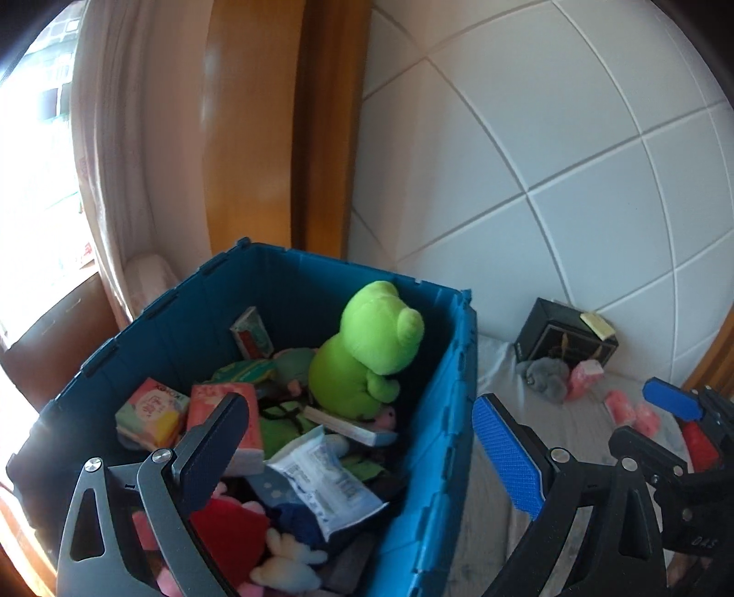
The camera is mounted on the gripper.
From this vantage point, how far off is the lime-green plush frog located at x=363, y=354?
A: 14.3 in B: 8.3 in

A

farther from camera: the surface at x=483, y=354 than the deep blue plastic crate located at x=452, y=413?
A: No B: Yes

B

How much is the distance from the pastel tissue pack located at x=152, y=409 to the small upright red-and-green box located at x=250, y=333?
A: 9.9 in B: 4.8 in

A

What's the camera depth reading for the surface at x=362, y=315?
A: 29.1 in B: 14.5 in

B

